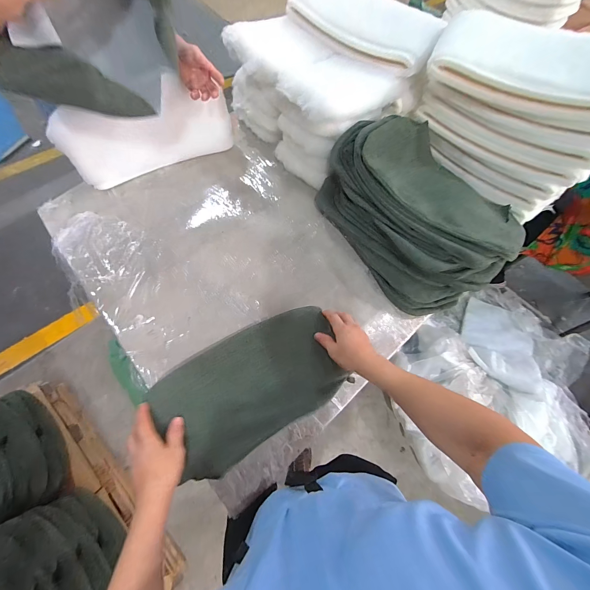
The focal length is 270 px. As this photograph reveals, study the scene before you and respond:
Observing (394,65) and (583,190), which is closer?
(394,65)

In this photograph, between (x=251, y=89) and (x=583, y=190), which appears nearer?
(x=251, y=89)

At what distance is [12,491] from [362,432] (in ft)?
4.198

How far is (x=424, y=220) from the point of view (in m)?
0.644

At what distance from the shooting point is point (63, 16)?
54.2cm

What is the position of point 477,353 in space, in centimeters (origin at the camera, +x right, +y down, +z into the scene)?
(84.4, 27.3, 126.7)

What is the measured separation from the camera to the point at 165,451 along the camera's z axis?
0.467 metres

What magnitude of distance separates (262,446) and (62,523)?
0.838 m

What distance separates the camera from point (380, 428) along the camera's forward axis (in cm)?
128.0

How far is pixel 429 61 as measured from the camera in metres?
0.652

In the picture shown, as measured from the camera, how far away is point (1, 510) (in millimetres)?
796

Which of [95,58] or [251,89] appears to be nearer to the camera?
[95,58]

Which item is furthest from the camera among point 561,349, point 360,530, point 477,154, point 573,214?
point 561,349

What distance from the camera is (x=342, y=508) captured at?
1.022ft

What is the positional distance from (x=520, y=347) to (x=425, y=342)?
20.64 inches

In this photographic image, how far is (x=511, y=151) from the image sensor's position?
763 mm

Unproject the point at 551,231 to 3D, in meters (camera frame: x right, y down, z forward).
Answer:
(1.057, -0.261, 1.125)

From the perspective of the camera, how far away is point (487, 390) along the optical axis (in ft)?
3.727

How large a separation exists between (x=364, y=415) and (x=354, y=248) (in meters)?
0.899

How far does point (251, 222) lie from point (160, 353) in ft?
1.477

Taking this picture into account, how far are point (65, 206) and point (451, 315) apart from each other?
5.822 ft

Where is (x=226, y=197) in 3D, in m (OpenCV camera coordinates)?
(-0.217, -0.310, 0.872)

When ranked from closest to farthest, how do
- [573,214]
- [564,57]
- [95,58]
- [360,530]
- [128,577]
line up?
[360,530] → [128,577] → [95,58] → [564,57] → [573,214]
